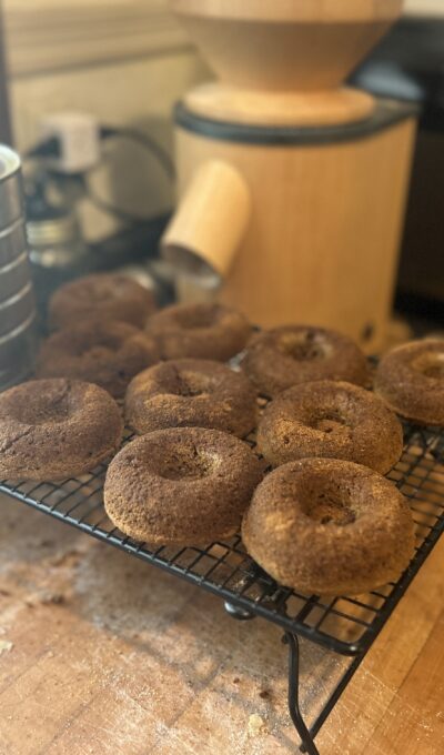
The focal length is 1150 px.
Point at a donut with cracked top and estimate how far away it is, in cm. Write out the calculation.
Position in the image: (181, 486)
Edge pixels: (104, 500), (262, 471)
Apparent size = sqrt((262 - 104)**2 + (500 - 471)**2) = 161 px
True size ~ 8.2 cm
Depth = focal length * true size / apparent size = 1150 * 8.2 / 161 = 58.6 cm
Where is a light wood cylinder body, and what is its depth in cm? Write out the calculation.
Position in the image: (314, 227)
Edge pixels: (179, 127), (383, 335)
Apparent size = sqrt((383 - 179)**2 + (335 - 127)**2) = 291 px
True size ~ 21.3 cm
Depth = focal length * true size / apparent size = 1150 * 21.3 / 291 = 84.2 cm
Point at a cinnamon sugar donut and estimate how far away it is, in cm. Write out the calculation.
Position in the image: (329, 527)
Edge pixels: (246, 514), (413, 541)
Apparent size = sqrt((413 - 246)**2 + (541 - 514)**2) = 169 px
True size ~ 8.3 cm
Depth = focal length * true size / apparent size = 1150 * 8.3 / 169 = 56.5 cm
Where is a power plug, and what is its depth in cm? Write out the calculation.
Position in the image: (72, 141)
Edge pixels: (59, 112), (87, 170)
Apparent size = sqrt((87 - 59)**2 + (170 - 112)**2) = 64 px
True size ~ 5.0 cm
Depth = focal length * true size / apparent size = 1150 * 5.0 / 64 = 89.8 cm
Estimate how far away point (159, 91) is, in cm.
99.4
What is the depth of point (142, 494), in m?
0.58
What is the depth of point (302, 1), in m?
0.75
